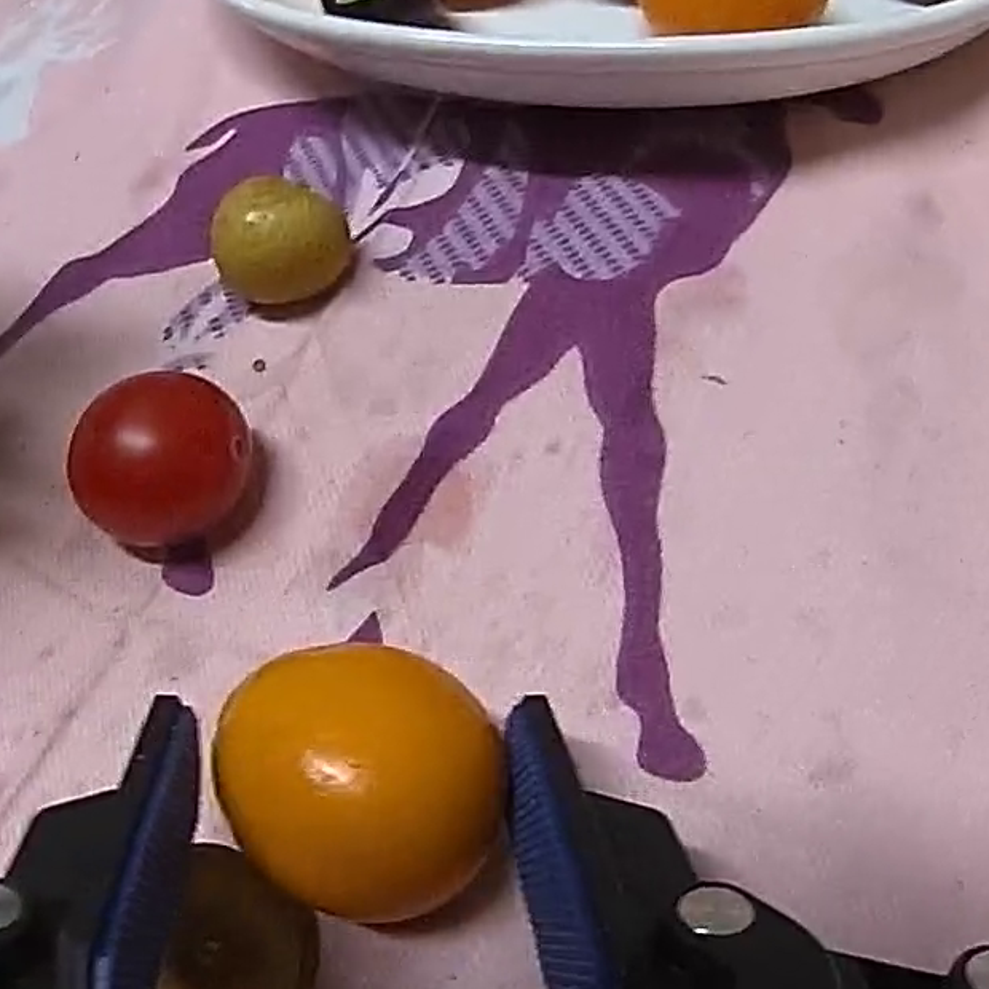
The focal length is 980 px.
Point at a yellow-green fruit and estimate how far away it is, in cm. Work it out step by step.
Pixel: (279, 238)
Edges: (215, 263), (346, 219)
Apparent size = √((346 − 215)² + (263 − 219)²) = 138 px
Actual size ≈ 2.7 cm
Depth = focal length × actual size / apparent size = 980 × 2.7 / 138 = 19.2 cm
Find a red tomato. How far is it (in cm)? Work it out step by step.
Pixel: (158, 455)
Edges: (86, 406), (241, 518)
Apparent size = √((241 − 86)² + (518 − 406)²) = 191 px
Actual size ≈ 3.2 cm
Depth = focal length × actual size / apparent size = 980 × 3.2 / 191 = 16.4 cm
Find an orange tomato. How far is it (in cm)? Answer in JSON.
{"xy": [358, 780], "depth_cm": 10.7}
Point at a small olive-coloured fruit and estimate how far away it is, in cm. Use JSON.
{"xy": [236, 945], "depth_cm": 10.7}
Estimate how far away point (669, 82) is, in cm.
16.6
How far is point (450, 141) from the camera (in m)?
0.208
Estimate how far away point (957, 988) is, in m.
0.063
